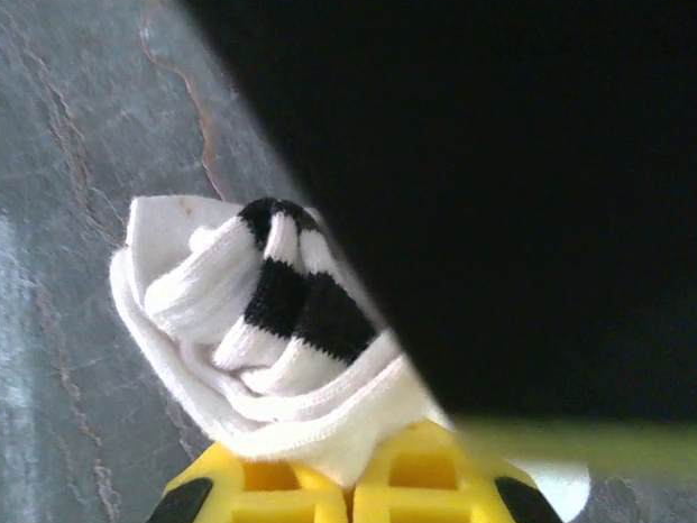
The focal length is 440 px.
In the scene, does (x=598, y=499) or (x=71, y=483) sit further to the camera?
(x=598, y=499)

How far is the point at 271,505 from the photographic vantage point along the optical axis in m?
0.058

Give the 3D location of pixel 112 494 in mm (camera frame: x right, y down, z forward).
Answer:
(-68, 67, 126)

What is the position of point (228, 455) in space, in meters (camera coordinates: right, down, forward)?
(-0.019, 0.030, 0.068)

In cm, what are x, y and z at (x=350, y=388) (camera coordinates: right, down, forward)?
(0.0, 1.8, 6.2)

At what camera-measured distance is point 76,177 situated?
145 mm

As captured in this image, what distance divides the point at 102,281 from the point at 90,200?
0.092 ft

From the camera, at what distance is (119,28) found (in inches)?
6.37

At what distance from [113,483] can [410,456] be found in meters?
0.101

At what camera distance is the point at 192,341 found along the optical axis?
73mm

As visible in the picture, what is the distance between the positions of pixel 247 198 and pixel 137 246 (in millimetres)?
73

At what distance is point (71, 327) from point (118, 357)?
17 millimetres

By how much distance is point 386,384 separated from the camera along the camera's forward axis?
0.064 m

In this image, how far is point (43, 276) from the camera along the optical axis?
0.136m

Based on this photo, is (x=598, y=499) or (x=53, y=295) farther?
(x=598, y=499)

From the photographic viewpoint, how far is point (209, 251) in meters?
0.071

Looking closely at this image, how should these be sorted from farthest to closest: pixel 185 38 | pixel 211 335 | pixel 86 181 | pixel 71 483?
pixel 185 38 > pixel 86 181 > pixel 71 483 > pixel 211 335

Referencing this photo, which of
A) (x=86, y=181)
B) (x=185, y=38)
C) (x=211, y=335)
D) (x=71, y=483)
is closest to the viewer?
(x=211, y=335)

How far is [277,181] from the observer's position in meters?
0.161

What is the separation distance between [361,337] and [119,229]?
110mm

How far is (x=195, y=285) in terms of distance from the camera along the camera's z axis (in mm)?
71

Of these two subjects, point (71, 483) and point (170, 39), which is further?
point (170, 39)

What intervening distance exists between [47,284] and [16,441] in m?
0.045
